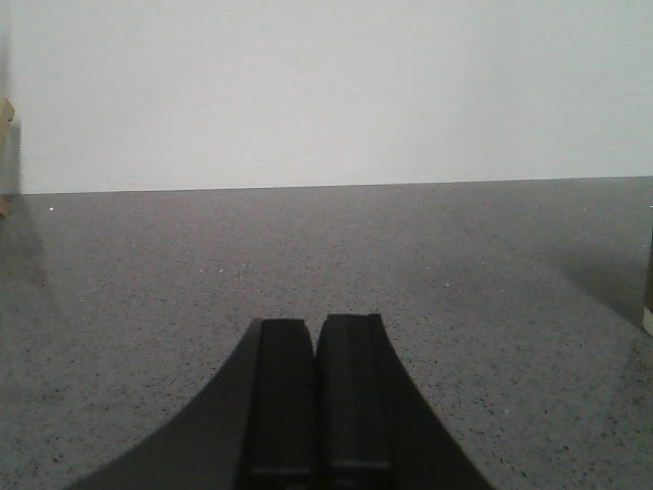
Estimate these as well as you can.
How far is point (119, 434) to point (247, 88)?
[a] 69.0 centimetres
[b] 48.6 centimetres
b
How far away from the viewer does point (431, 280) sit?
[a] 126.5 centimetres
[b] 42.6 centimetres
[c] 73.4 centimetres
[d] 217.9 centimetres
b
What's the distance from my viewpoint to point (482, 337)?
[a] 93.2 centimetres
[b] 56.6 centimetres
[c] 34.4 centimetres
c
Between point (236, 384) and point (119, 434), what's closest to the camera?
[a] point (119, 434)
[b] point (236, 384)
b
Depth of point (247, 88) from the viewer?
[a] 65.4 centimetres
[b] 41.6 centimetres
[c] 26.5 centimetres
a
